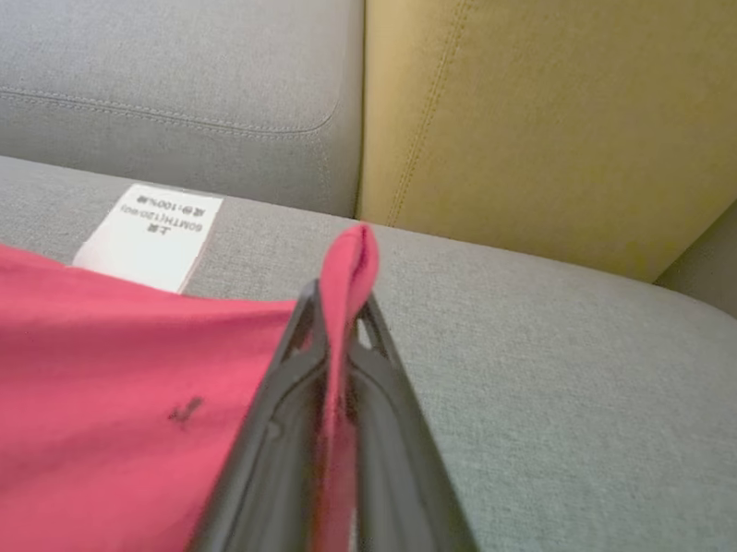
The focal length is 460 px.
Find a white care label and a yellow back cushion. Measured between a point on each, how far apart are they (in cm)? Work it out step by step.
White care label: pixel (143, 246), depth ~ 23.3 cm
Yellow back cushion: pixel (620, 38), depth ~ 27.7 cm
Difference in the image plane ~ 30.4 cm
Depth difference = 27.7 - 23.3 = 4.4 cm
Total distance = sqrt(difference in the image plane**2 + depth difference**2) = sqrt(30.4**2 + 4.4**2) = 30.7 cm
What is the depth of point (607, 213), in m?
0.37
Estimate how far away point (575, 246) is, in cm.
40.0
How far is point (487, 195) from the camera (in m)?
0.37
